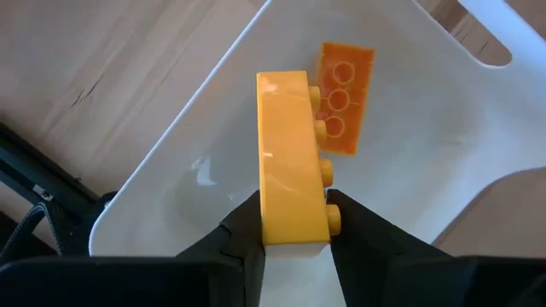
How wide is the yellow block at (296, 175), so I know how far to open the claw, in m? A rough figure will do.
0.02 m
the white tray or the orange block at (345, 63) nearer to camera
The orange block
